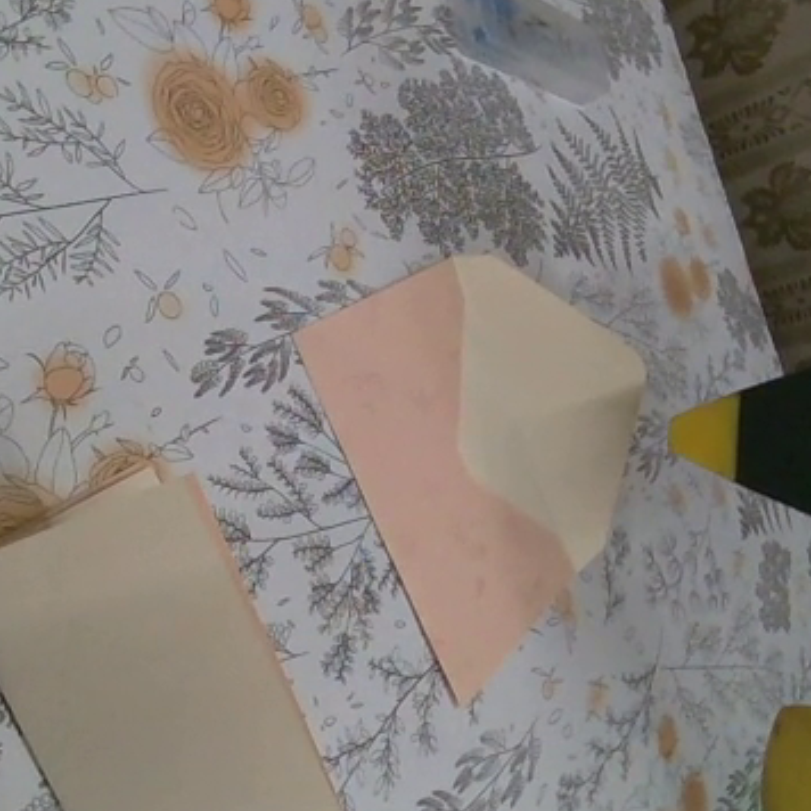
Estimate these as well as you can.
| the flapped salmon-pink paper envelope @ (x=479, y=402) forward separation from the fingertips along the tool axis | 295 mm. |
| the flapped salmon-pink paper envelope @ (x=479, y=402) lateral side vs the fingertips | Right. |
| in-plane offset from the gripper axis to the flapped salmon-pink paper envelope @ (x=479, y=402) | Right by 81 mm, down by 88 mm. |
